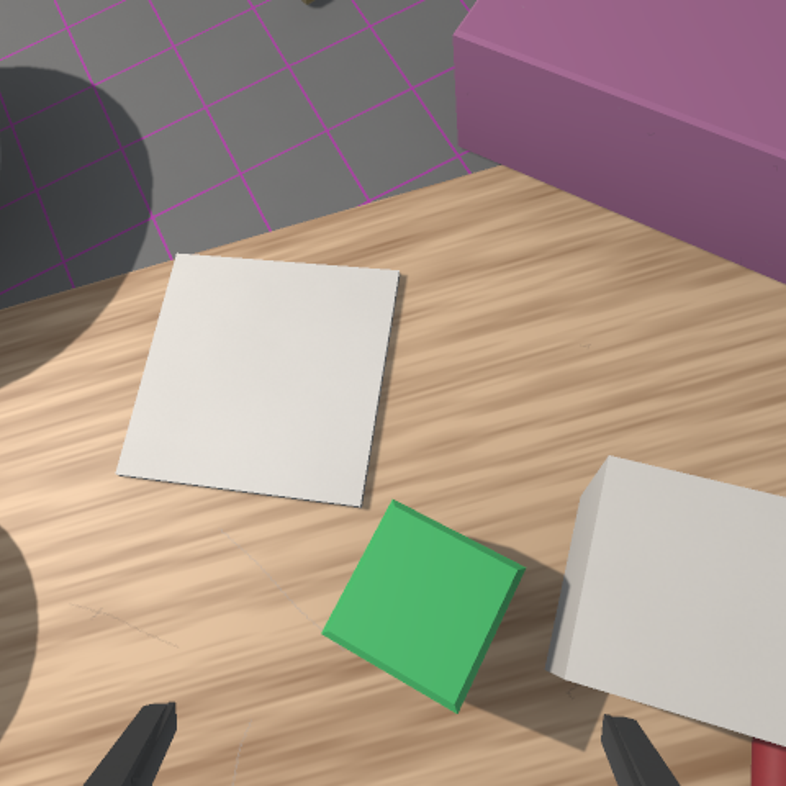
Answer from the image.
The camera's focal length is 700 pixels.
Prompt: What move in the gripper's own frame would carry the fingertips to the block at (696, 117) in mm? Answer in a sentence.
Response: Relative to the jaws and in their own frame, the block at (696, 117) is 69 millimetres right, 102 millimetres up and 73 millimetres forward.

Prompt: What's the distance from the claw tips to the block at (424, 605) in mm? Answer in a sentence.
Response: From the fingertips, the distance to the block at (424, 605) comes to 34 millimetres.

Prompt: The distance from the gripper fingertips to the cube at (701, 601) is what in mm? Answer in a sentence.
Response: The straight-line distance between the gripper tips and the cube at (701, 601) is 61 millimetres.

Prompt: The tile at (264, 379) right of the gripper? Answer yes or no.
Response: no

Prompt: How much must you move, and which ways, to put your fingers on the spot at (637, 262) in mm? Answer in a sentence.
Response: The move that takes the tool tip to the spot at (637, 262), in its own frame, is 69 millimetres right, 68 millimetres up and 105 millimetres forward.

